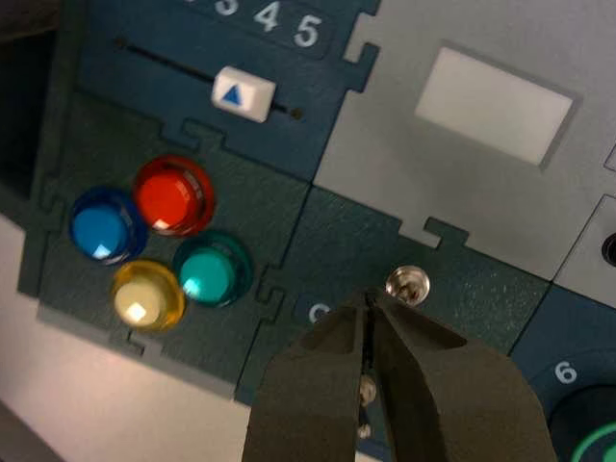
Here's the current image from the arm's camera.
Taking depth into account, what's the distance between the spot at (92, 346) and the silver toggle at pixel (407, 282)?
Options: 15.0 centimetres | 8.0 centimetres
15.0 centimetres

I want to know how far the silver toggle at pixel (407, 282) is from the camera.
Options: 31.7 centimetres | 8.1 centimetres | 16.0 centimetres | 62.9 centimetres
16.0 centimetres

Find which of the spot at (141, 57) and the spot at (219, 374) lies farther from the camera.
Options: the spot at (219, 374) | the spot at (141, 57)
the spot at (219, 374)

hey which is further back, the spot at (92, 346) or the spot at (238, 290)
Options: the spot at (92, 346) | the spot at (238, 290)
the spot at (92, 346)

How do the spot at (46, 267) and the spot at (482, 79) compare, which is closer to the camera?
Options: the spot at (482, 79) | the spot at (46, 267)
the spot at (482, 79)

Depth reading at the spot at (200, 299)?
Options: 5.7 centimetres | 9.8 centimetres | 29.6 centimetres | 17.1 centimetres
17.1 centimetres

